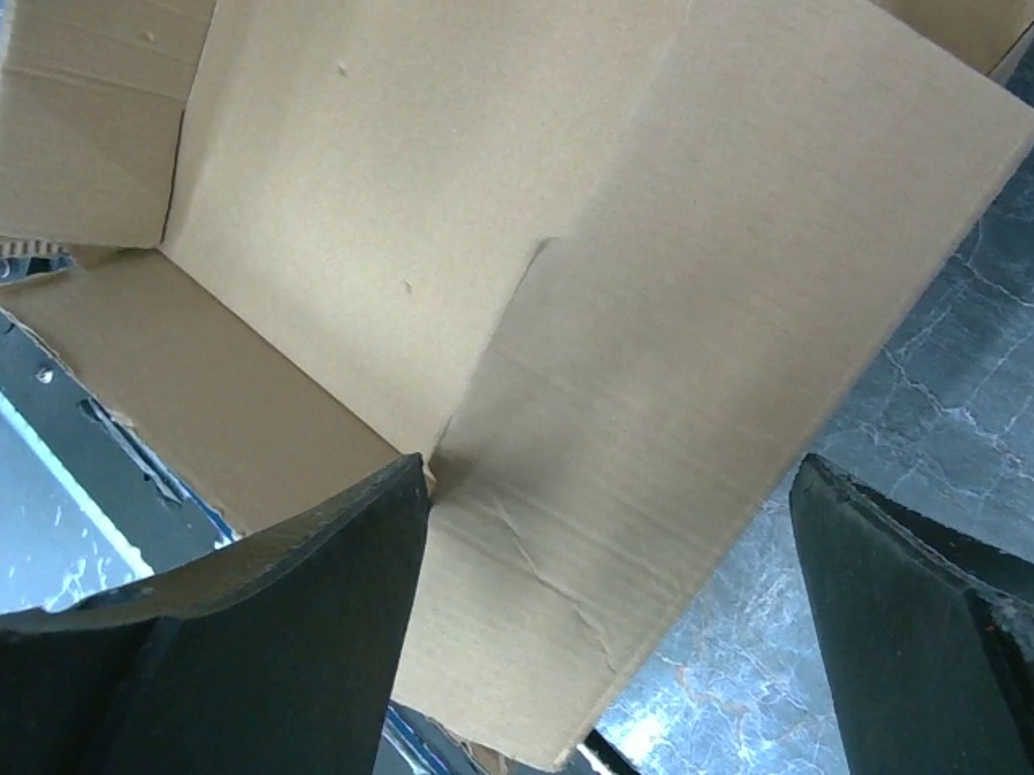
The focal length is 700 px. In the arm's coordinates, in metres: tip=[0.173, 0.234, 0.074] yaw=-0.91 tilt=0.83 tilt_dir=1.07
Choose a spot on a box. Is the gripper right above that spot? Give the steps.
Box: at (383, 173)
Where the gripper would land: (607, 468)
Gap right in the picture ≈ -0.112 m
Gap up in the picture ≈ 0.077 m
Picture right, in the arm's axes = (cos(yaw), sin(yaw)) = (cos(-0.91), sin(-0.91)) = (0.614, -0.790)
Picture up, in the arm's axes = (-sin(yaw), cos(yaw)) = (0.790, 0.614)
Move = gap right × picture right + gap up × picture up = -0.112 × (0.614, -0.790) + 0.077 × (0.790, 0.614) = (-0.008, 0.136) m
Goal = tip + move = (0.173, 0.234) + (-0.008, 0.136) = (0.165, 0.370) m
Length of the move = √((-0.008)² + 0.136²) = 0.136 m
Lined up (within 0.02 m)? 0.136 ≥ 0.02, so no
